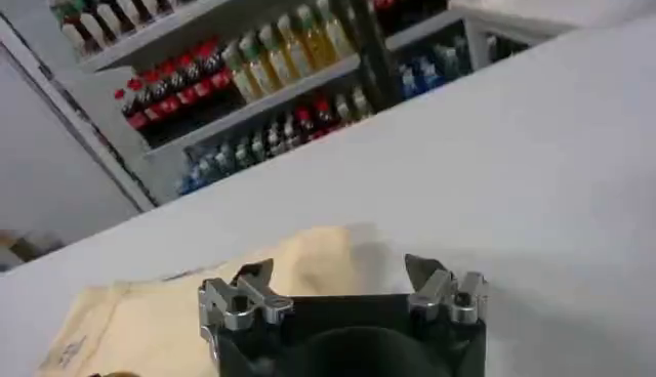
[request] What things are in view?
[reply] Bottles, shelves, worktop, folded cloth, gripper
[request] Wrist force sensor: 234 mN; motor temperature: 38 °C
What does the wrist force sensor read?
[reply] The wrist force sensor reads 234 mN.
[request] Estimate the distance between the camera and point [515, 284].
[reply] Maybe 20.1 centimetres.
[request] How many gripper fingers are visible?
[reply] Two gripper fingers are visible.
[request] Camera-to-white worktop located at [534, 183] range?
[reply] 25.9 centimetres or so.
[request] how far away is point [296, 16] from the camera in this shot
[reply] Maybe 115.5 centimetres.
[request] How far is the point located at [154, 306] from where the picture was taken?
[reply] It's about 33.3 centimetres away.
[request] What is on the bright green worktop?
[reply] The worktop is white, not green, and a cream cloth item lies on it.
